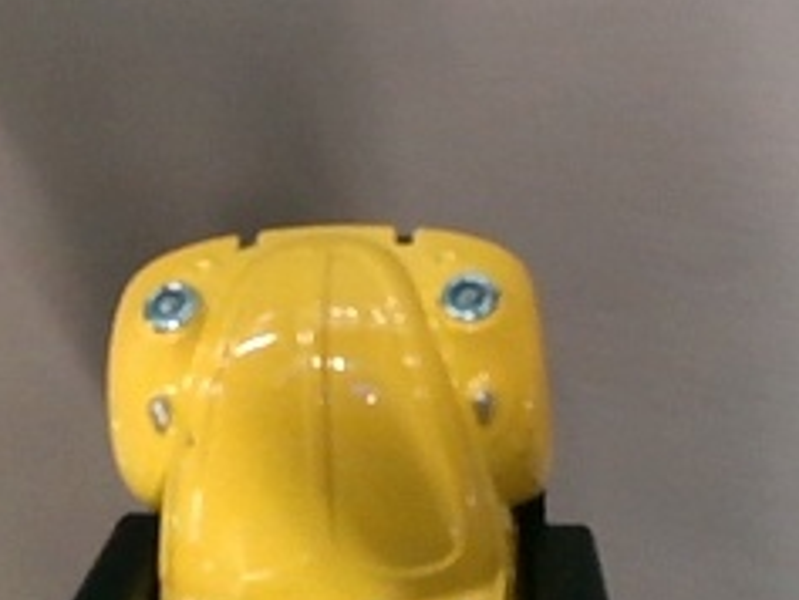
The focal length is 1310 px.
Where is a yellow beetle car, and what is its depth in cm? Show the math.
Pixel: (332, 412)
Edge pixels: (160, 584), (510, 584)
Size in the image = 510 - 160 = 350 px
Actual size: about 3.5 cm
Depth = focal length * actual size / size in the image = 1310 * 3.5 / 350 = 13.1 cm
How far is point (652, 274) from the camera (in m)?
0.221
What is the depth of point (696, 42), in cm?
21.1
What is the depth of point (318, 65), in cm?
21.4
